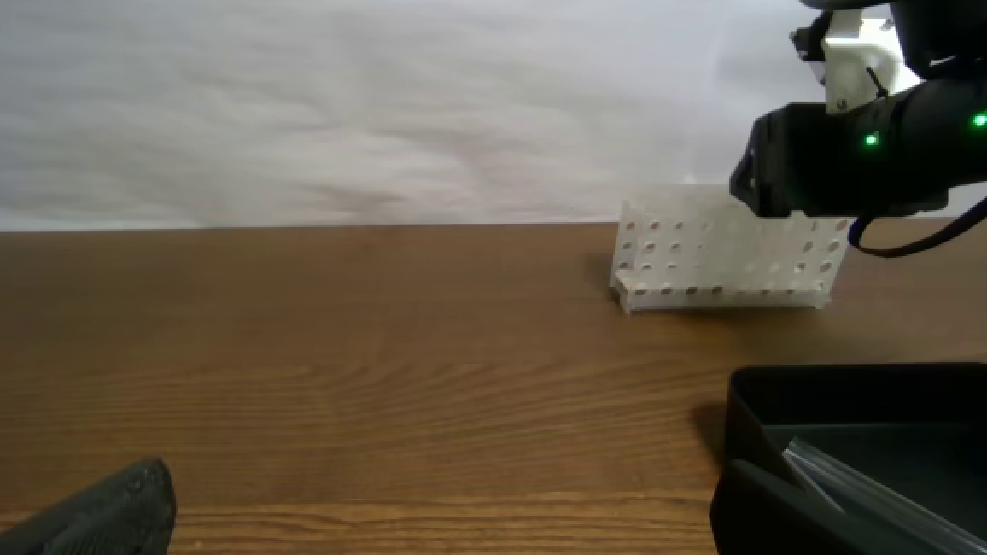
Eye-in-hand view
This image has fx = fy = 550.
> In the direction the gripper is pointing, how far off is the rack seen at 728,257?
roughly 0.352 m
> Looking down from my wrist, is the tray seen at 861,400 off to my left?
no
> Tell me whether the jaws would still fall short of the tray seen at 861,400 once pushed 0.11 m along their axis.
yes
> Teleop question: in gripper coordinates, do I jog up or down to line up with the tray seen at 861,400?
down
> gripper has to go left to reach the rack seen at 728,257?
no
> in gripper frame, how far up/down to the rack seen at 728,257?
down by 0.101 m
